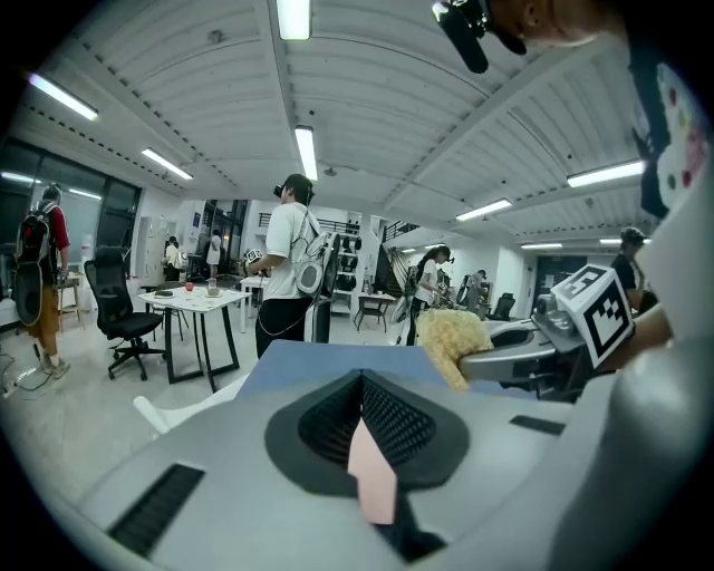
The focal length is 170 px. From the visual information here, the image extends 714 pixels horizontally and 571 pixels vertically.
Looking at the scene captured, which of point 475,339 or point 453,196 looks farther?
point 453,196

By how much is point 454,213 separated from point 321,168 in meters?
3.037

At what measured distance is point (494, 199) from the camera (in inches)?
94.51

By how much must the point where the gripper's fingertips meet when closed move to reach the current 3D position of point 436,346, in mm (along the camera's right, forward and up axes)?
(83, 62, -16)

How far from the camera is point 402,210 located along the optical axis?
379.4cm

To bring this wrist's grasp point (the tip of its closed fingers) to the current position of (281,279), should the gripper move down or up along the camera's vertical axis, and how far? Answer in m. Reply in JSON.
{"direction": "up", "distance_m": 0.085}

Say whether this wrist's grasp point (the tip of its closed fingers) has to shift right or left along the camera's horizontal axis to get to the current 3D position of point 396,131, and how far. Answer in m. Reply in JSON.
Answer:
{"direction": "right", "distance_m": 0.485}

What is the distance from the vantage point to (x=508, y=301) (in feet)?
11.268

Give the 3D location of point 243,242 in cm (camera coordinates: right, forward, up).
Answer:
(-312.0, 409.5, 118.2)

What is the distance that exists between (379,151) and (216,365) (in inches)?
130.48

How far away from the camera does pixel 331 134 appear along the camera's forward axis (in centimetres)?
175.6

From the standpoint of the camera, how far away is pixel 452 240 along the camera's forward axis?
4.717 meters

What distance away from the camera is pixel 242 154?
202.8cm

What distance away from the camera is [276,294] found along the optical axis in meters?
0.904

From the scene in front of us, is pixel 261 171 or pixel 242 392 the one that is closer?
pixel 242 392

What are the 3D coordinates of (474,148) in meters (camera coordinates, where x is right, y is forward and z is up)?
(1.477, 1.482, 1.699)

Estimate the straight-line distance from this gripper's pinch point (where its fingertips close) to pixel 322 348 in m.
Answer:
0.491

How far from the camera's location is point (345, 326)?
122.69 inches

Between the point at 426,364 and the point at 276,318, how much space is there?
2.618ft

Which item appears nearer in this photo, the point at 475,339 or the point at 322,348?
the point at 475,339

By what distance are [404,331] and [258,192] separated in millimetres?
4376

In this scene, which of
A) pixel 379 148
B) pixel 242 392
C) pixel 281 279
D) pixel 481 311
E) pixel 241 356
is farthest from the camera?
pixel 481 311

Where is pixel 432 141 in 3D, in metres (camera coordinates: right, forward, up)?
(0.958, 1.618, 1.814)

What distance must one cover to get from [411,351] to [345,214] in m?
4.233

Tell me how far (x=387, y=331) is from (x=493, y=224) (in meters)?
3.583

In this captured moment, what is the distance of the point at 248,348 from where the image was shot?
1.769 meters

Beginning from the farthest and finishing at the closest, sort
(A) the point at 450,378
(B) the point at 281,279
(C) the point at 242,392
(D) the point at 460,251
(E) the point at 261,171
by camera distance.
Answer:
1. (D) the point at 460,251
2. (E) the point at 261,171
3. (B) the point at 281,279
4. (C) the point at 242,392
5. (A) the point at 450,378
